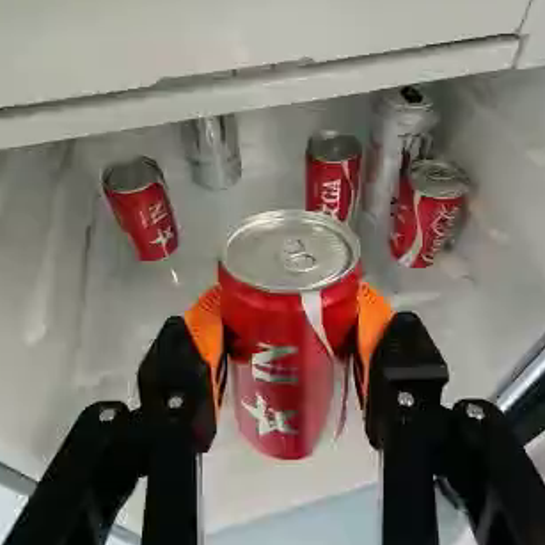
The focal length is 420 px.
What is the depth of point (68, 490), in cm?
10.1
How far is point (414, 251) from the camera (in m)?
0.429
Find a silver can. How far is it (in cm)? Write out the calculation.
Pixel: (213, 151)
Endpoints: (185, 156), (238, 150)
Size in pixels = sqrt((238 - 185)**2 + (156 - 150)**2) = 53 px
Physical size ~ 6.3 cm
Distance = focal length * physical size / size in pixels = 420 * 6.3 / 53 = 49.9 cm
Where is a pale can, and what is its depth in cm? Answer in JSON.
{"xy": [398, 139], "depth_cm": 40.1}
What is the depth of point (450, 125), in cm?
41.0
